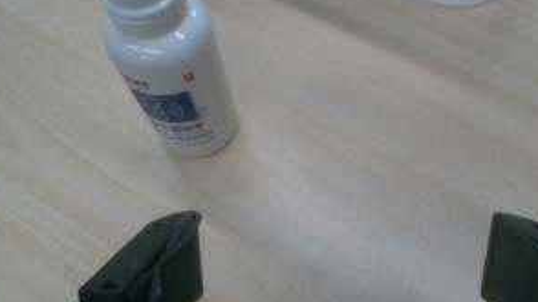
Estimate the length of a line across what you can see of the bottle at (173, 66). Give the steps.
True span ≈ 2.8 cm
Edges: (123, 80), (218, 54)
Span in pixels = √((218 - 123)² + (80 - 54)²) = 98 px
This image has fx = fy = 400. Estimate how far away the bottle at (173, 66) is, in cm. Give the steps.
Depth = focal length · true span / span in pixels = 400 · 2.8 / 98 = 11.4 cm
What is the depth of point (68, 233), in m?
0.14
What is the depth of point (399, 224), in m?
0.14
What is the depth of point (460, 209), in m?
0.14
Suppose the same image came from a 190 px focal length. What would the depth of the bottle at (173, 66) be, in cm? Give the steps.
Depth = focal length · true span / span in pixels = 190 · 2.8 / 98 = 5.4 cm
